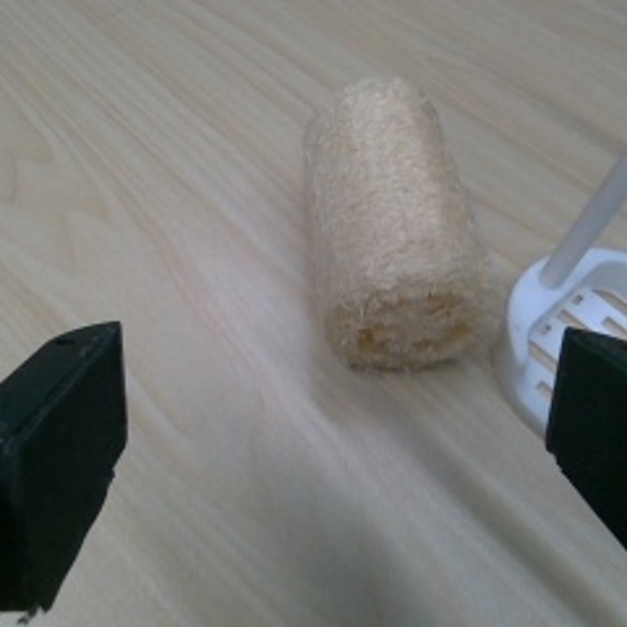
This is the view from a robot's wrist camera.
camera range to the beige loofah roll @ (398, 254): 14 cm
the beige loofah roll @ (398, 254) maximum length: 9 cm
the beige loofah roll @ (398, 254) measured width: 4 cm
